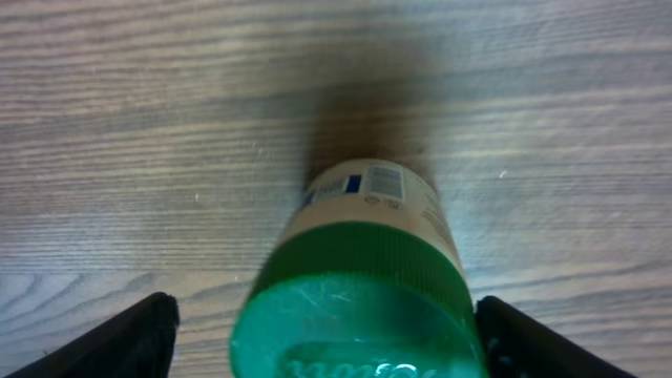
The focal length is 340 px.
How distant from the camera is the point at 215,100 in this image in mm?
152

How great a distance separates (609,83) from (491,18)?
52 millimetres

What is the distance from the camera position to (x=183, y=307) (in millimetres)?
202

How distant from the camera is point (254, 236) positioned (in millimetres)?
177

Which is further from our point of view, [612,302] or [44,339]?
[44,339]

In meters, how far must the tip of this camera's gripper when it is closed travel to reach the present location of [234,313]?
0.125

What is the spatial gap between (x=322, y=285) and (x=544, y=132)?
0.117m

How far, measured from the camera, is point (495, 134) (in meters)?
0.141

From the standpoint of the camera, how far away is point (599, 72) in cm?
12.8

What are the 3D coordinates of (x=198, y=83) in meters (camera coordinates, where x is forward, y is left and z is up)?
(0.150, 0.059, 0.046)

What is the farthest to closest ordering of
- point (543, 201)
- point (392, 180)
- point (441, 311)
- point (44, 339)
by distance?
point (44, 339), point (543, 201), point (392, 180), point (441, 311)

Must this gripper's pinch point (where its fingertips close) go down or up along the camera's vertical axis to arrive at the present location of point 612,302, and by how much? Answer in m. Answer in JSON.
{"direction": "down", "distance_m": 0.021}

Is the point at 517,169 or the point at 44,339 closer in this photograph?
the point at 517,169

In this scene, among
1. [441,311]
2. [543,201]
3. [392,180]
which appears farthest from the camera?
[543,201]

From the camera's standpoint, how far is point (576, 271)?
6.26 inches

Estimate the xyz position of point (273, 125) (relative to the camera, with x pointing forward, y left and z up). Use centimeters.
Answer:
(15.3, 2.7, 2.8)

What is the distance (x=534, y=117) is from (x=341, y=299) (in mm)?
113

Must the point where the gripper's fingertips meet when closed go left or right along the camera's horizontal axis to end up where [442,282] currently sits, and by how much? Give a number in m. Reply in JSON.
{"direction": "right", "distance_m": 0.027}

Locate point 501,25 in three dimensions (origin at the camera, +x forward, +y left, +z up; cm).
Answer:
(12.6, -6.3, 6.1)

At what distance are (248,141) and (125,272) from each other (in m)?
0.117

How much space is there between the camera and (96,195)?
0.181 metres

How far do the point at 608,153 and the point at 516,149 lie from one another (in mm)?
36

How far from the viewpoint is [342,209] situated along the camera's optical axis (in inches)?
4.11

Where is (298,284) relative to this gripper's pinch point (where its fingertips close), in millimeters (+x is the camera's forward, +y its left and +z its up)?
(-17, 8, 13)

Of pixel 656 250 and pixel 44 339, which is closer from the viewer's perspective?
pixel 656 250

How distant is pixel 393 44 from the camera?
134 mm

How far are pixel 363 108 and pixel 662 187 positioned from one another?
0.418ft
